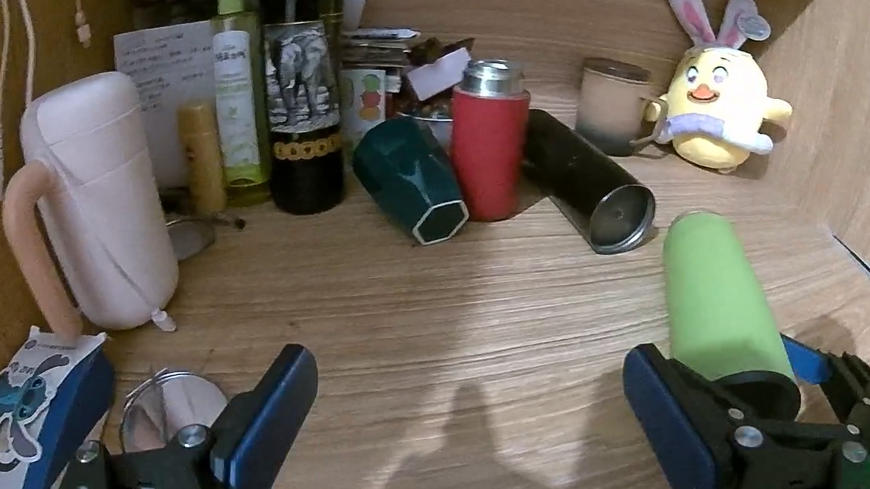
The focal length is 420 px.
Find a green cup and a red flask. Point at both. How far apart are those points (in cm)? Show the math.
Green cup: pixel (400, 162), depth ≈ 30.2 cm
Red flask: pixel (491, 101), depth ≈ 29.4 cm
Difference in the image plane ≈ 8.0 cm
Depth difference = 30.2 − 29.4 = 0.8 cm
Distance = √(difference in the image plane² + depth difference²) = √(8.0² + 0.8²) = 8.0 cm
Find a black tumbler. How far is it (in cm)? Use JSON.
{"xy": [609, 205], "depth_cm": 30.3}
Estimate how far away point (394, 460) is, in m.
0.167
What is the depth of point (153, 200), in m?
0.201
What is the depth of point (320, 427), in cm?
17.6
